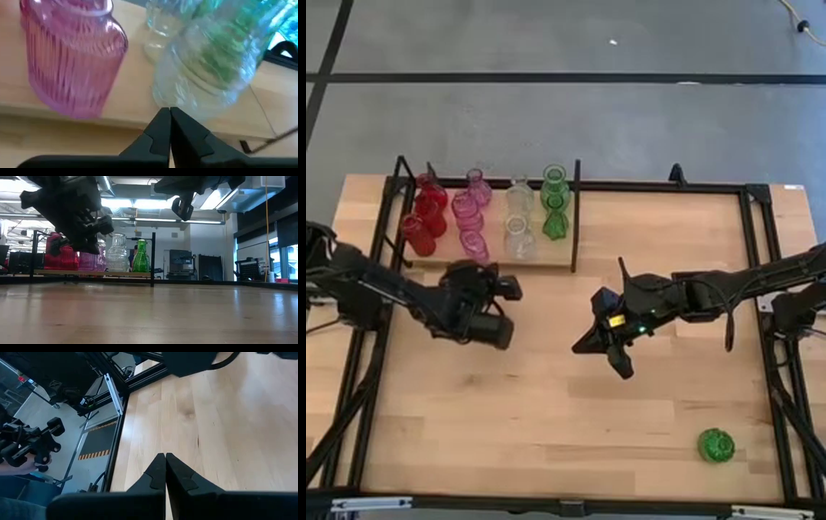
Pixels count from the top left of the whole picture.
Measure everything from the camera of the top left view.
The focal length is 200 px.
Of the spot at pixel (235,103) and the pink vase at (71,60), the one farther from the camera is the spot at pixel (235,103).
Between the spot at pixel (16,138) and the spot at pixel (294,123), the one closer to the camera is the spot at pixel (16,138).
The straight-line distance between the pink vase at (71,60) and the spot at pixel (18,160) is 101 mm.
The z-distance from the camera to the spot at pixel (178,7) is 227 mm.
